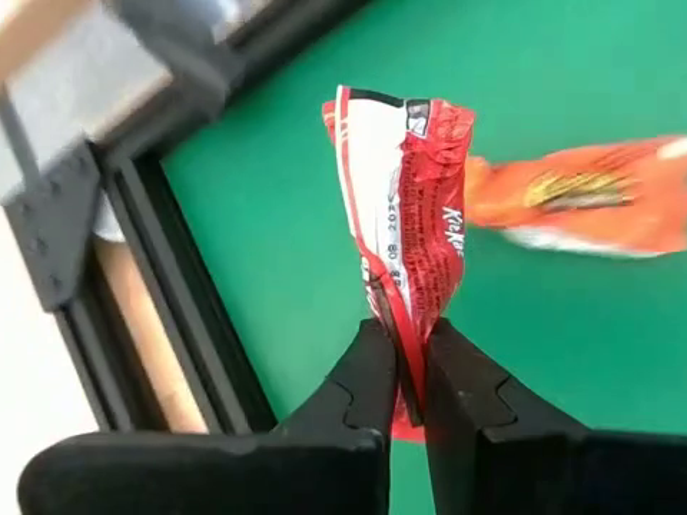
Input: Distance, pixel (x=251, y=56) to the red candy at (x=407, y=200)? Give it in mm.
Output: roughly 136 mm
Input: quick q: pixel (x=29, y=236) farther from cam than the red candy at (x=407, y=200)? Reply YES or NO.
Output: YES.
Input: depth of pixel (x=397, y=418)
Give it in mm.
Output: It's about 91 mm away.
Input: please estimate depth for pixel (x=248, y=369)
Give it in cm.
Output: The camera is 20.0 cm from pixel (x=248, y=369).
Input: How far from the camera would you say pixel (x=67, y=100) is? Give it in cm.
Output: Close to 22.3 cm.
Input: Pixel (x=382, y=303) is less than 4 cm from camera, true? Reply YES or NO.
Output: NO.
